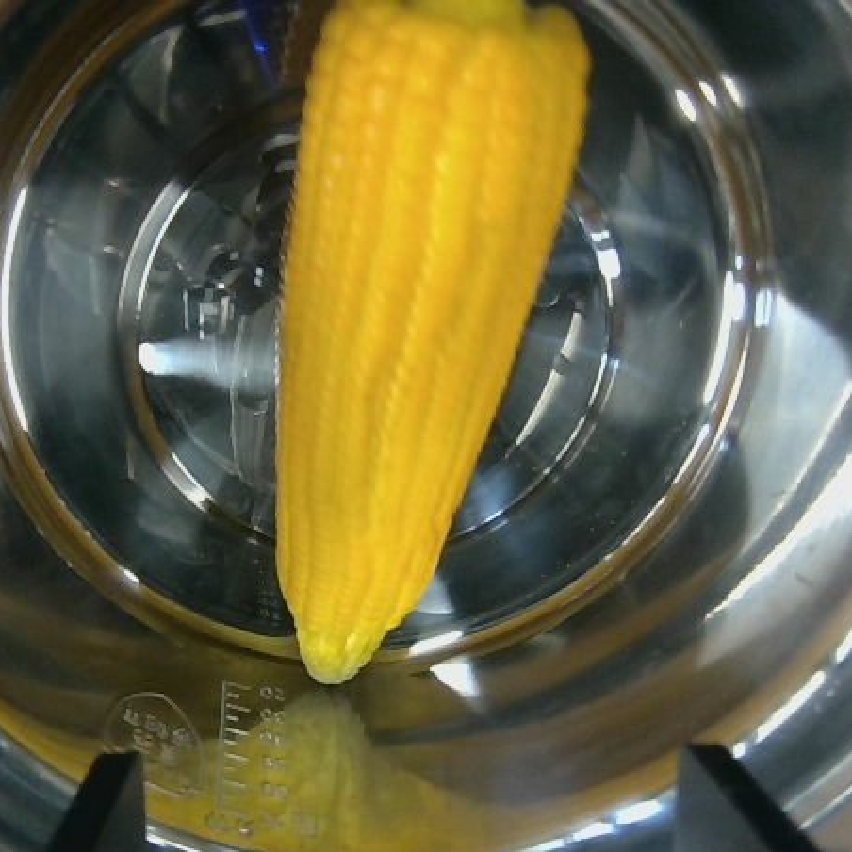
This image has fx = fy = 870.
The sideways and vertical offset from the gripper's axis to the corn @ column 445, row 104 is 0.7 centimetres right and 12.0 centimetres up.
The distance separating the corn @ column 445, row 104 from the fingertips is 12.1 centimetres.
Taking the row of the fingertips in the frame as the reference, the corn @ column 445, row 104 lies above it.
